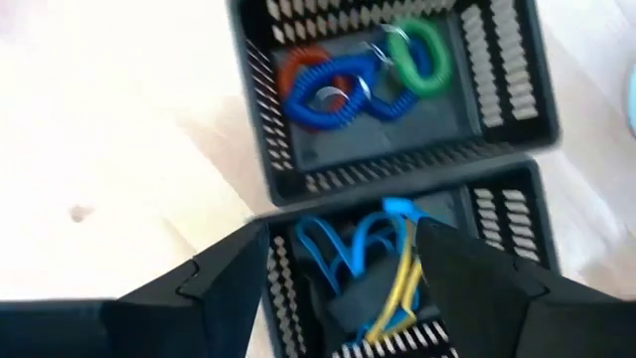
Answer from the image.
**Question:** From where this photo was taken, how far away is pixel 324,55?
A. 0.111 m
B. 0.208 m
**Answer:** B

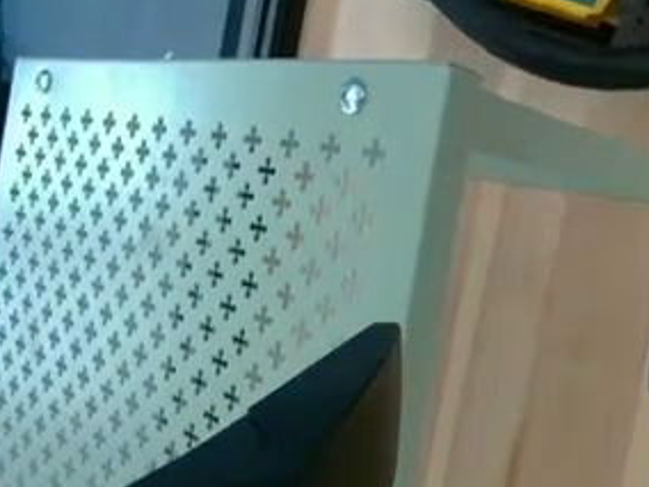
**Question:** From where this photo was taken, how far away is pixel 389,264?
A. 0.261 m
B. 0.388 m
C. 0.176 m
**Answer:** C

